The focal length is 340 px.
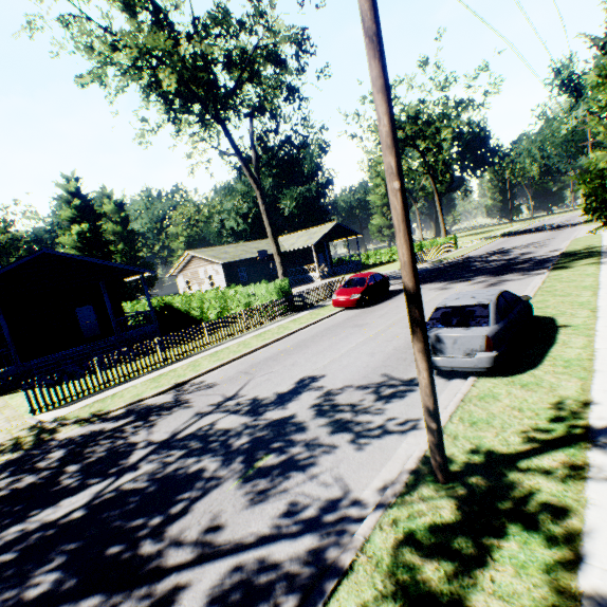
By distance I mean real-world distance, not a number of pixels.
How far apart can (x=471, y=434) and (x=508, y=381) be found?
221 centimetres

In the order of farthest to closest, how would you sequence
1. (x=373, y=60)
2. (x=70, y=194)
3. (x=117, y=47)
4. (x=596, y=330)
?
(x=70, y=194) → (x=117, y=47) → (x=596, y=330) → (x=373, y=60)

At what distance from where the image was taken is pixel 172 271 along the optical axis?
42841 millimetres

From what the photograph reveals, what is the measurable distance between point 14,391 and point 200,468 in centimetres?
1558

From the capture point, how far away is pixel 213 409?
9016 mm

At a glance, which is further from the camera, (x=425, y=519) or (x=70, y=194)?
(x=70, y=194)

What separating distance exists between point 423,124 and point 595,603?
47649mm

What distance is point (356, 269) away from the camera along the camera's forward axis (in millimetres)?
46284

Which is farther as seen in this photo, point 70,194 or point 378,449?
point 70,194

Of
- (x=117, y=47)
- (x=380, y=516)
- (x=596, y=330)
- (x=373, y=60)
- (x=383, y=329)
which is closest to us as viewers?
(x=373, y=60)

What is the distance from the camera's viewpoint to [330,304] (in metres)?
21.9

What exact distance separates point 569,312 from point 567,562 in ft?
31.4

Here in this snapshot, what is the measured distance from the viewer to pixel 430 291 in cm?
1957

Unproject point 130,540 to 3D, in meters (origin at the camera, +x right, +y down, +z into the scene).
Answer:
(-2.54, 3.49, 4.84)

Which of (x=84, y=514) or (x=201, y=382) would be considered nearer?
(x=84, y=514)

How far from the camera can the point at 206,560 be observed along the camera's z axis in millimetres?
4247

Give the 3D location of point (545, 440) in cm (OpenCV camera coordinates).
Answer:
(363, 206, 510)

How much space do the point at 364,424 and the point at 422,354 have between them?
3001mm

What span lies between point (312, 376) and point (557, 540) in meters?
6.84

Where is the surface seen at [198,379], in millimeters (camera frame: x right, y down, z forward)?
(-3806, 2744, 12088)

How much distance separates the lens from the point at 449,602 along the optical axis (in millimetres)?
3138

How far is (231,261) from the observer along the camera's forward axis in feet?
119

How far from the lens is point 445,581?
10.9 feet
